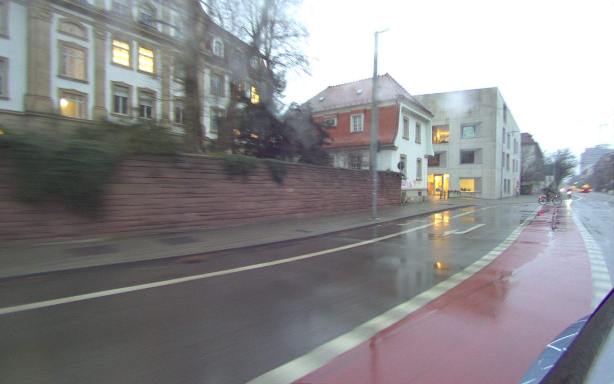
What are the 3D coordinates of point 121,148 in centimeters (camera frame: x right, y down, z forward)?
(-503, -106, 877)

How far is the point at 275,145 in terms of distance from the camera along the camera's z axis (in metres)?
17.5

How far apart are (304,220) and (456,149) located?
36.5 m

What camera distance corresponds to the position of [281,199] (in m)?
13.3

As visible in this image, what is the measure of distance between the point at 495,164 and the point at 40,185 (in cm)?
4427

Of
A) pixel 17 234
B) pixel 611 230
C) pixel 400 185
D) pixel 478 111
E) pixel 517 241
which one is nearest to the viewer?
pixel 17 234

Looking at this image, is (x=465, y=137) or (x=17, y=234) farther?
(x=465, y=137)

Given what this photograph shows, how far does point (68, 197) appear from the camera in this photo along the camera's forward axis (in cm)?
797

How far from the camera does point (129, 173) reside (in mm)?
8989

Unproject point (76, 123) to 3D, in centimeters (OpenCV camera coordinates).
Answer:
(-591, -162, 829)

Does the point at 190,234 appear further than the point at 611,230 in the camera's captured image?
No

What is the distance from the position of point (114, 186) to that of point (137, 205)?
76 cm

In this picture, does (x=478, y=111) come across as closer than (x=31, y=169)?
No

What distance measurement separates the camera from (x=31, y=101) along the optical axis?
77.4ft

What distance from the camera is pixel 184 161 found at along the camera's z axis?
33.0 ft

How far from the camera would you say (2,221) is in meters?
7.38

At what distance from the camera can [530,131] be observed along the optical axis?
74.7 m

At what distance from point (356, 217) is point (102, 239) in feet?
33.6

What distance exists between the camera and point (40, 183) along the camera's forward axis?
7.54 meters

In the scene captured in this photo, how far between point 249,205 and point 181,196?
268 cm

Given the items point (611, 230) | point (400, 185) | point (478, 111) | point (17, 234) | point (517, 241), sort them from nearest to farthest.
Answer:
point (17, 234) → point (517, 241) → point (611, 230) → point (400, 185) → point (478, 111)

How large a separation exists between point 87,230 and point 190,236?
257 centimetres

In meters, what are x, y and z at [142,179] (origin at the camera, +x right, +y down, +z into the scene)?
(-4.66, -0.25, 9.20)
